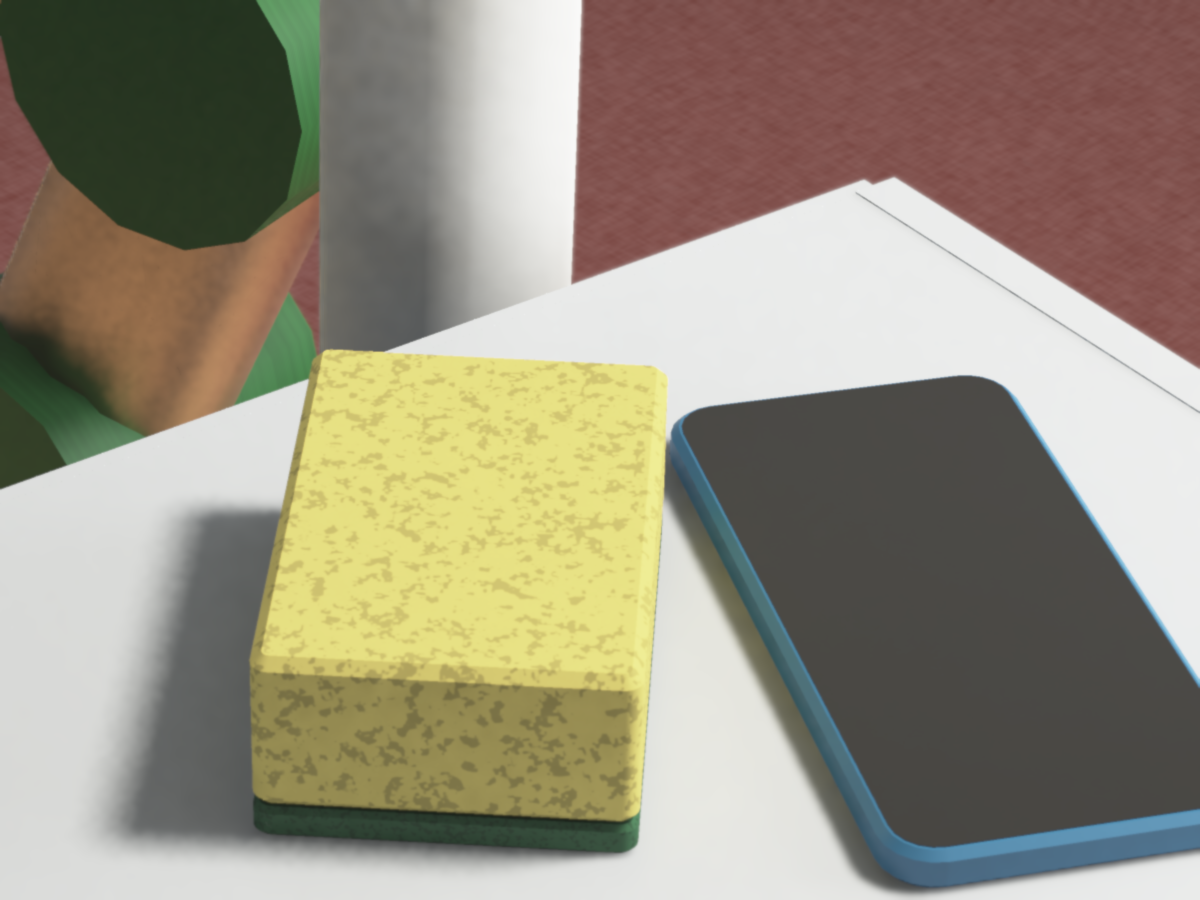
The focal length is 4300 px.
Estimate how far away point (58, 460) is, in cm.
117.2
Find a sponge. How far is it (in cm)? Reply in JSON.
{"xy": [462, 604], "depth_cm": 71.8}
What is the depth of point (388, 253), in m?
0.890
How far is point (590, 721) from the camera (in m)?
0.706
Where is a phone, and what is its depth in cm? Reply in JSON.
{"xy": [951, 627], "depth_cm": 76.5}
